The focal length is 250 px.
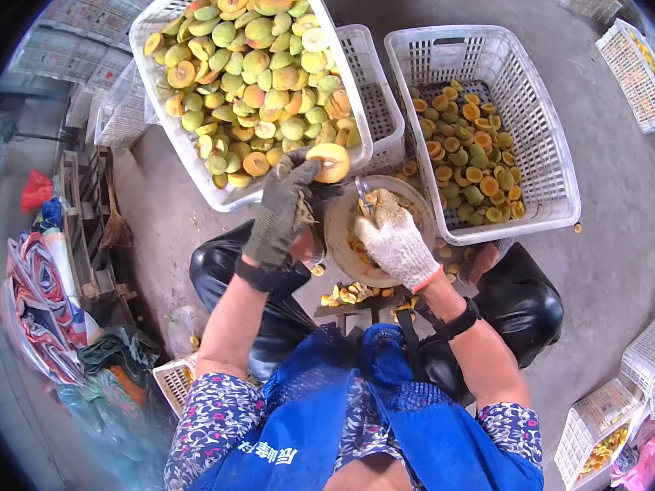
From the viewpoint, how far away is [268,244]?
0.999ft

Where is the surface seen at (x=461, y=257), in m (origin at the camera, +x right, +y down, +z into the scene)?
(0.399, 0.033, 0.675)

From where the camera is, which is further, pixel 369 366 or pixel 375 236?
pixel 369 366

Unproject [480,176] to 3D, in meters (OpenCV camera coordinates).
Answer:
(0.401, -0.188, 0.563)

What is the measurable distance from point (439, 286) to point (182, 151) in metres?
0.515

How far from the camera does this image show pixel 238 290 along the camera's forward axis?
0.308 meters

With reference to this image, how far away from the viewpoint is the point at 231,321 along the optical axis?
0.308 meters

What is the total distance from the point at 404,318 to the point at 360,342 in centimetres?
13.9

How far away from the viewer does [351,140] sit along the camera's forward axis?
1.557ft

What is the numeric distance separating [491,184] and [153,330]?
1713 mm

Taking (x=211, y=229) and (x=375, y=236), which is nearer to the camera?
(x=375, y=236)

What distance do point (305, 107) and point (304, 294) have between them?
58.8cm

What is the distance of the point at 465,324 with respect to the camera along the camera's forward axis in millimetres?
270

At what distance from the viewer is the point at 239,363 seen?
0.328m

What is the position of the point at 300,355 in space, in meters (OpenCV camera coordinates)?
(-0.048, 0.189, 0.405)

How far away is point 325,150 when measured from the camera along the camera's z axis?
30.9 cm

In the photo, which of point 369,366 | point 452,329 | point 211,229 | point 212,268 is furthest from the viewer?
point 211,229

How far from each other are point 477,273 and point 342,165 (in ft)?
1.603

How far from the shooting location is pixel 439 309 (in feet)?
0.900

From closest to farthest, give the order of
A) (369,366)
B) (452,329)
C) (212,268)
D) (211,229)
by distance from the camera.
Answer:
(452,329) → (369,366) → (212,268) → (211,229)

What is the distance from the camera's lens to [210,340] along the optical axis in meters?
0.304

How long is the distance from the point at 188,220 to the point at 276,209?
2.917 feet
